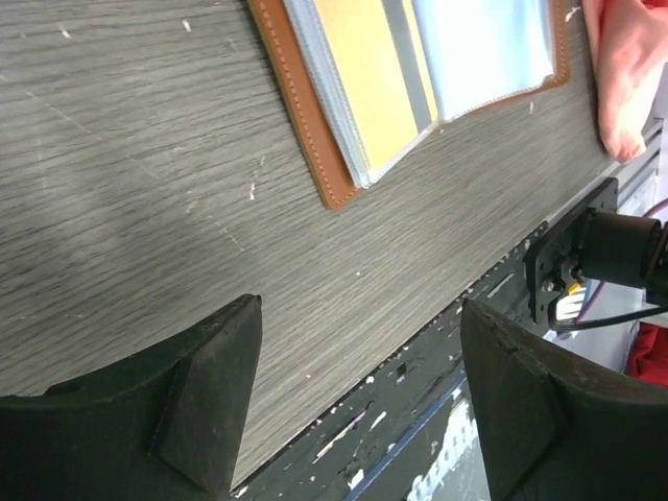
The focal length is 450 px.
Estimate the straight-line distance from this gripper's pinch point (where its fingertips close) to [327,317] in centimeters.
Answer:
6.4

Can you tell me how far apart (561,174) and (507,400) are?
1.066 feet

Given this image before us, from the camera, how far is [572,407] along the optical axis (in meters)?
0.07

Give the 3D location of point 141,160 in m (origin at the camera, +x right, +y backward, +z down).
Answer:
(-0.059, -0.142, -0.028)

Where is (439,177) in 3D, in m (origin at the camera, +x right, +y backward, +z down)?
(0.060, -0.250, -0.041)

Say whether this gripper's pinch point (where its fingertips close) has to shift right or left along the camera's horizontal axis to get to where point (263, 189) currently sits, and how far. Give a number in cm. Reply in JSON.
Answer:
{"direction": "left", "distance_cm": 3.5}

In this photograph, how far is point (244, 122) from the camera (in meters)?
0.16

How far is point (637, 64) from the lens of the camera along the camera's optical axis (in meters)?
0.35

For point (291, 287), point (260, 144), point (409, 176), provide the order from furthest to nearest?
point (409, 176) → point (291, 287) → point (260, 144)

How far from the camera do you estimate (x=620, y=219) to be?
0.37 metres

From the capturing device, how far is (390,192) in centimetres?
22.4

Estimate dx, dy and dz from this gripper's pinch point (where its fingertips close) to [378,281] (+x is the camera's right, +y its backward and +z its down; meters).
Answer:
(0.014, -0.081, -0.003)

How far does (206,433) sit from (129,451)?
0.03 metres

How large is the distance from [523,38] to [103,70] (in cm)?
17.9

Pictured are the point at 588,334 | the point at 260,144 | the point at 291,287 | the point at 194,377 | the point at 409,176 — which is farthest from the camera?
the point at 588,334

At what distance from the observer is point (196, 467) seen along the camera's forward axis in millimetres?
96

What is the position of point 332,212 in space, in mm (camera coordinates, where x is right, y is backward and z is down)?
(0, -200, -17)

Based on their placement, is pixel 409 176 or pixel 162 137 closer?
pixel 162 137

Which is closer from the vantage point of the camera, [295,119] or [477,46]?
[295,119]

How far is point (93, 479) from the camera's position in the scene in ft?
0.21

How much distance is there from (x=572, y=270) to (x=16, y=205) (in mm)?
397

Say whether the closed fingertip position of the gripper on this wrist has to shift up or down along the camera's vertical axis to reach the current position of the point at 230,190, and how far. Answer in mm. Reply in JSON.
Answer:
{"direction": "up", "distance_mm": 40}

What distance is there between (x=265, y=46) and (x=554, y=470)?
0.506 feet

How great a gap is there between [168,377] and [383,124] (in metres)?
0.14

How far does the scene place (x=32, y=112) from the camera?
0.401ft

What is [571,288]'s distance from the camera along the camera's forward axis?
40.2cm

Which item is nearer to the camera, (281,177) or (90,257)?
(90,257)
